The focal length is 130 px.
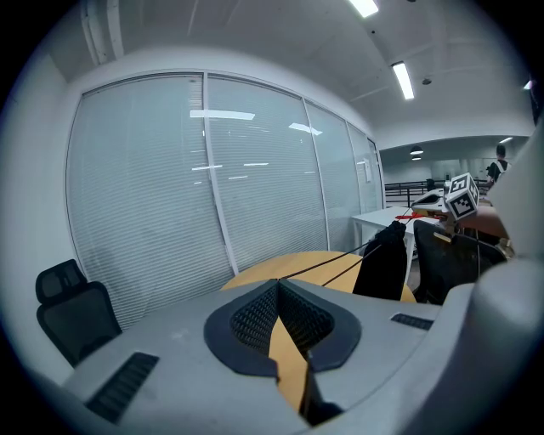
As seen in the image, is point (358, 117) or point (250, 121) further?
point (358, 117)

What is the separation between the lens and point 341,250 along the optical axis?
5.494 feet

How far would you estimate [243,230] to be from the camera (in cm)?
90.9

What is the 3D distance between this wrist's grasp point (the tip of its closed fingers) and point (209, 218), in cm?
79.9

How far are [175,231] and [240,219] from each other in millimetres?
435

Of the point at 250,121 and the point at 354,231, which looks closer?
the point at 250,121

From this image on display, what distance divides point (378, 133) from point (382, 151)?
564mm

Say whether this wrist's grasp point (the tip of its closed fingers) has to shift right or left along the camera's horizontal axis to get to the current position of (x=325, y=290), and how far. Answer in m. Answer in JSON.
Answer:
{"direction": "right", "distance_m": 0.029}

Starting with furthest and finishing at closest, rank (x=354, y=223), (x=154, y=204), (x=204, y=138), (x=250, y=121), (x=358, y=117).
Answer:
(x=358, y=117)
(x=354, y=223)
(x=250, y=121)
(x=204, y=138)
(x=154, y=204)

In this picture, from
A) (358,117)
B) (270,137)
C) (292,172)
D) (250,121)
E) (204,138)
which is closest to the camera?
(204,138)

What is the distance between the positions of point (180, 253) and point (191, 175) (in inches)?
19.57

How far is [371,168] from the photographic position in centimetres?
245.9

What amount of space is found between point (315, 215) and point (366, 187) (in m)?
1.741

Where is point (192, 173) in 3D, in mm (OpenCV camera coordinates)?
(-512, -272, 707)

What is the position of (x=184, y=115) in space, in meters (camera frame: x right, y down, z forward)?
(-0.607, -0.683, 0.626)

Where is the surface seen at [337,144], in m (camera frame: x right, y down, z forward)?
(0.912, -1.044, 1.582)

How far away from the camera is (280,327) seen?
39.9 cm

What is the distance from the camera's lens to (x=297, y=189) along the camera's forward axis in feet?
3.850

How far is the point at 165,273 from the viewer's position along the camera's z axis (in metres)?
0.628

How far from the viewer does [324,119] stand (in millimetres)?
1419

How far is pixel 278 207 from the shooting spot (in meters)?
1.064

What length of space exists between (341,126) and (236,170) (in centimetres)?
193.3

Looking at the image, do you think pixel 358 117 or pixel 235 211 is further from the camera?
pixel 358 117

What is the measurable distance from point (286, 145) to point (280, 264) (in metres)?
1.023

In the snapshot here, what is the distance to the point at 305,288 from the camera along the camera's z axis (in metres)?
0.088

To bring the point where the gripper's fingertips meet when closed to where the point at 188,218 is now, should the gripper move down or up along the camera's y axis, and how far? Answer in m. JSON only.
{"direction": "up", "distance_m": 0.041}

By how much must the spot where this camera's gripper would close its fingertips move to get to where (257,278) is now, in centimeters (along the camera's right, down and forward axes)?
(-11.0, 34.0, 66.1)
